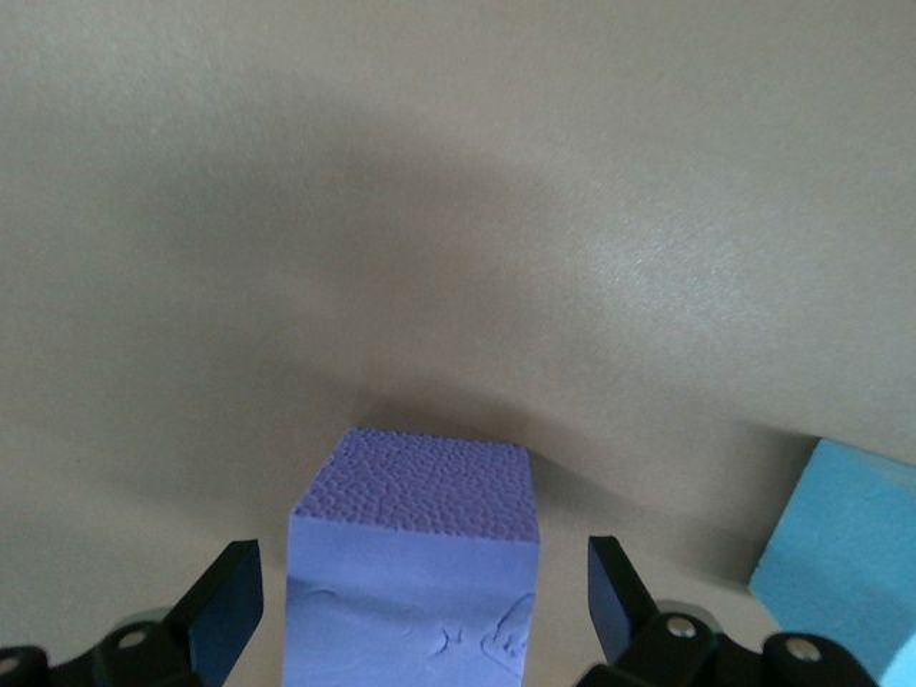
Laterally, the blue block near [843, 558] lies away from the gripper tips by 12.2 centimetres right.
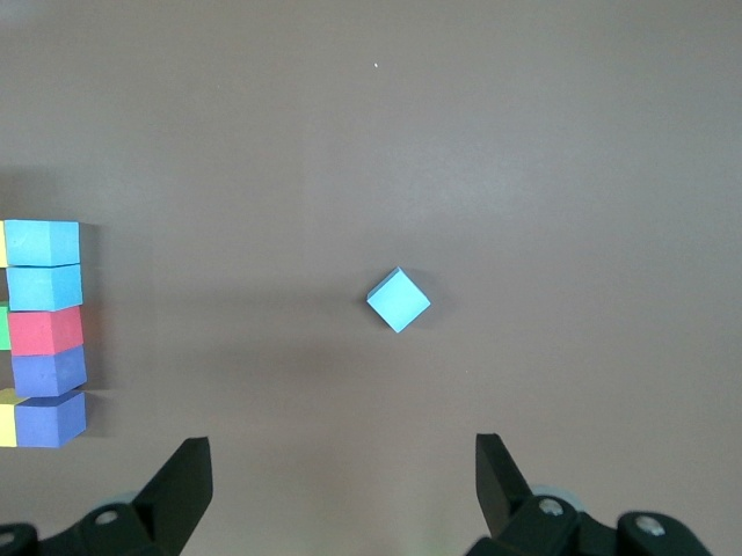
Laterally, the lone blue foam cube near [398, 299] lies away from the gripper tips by 4.7 centimetres right.
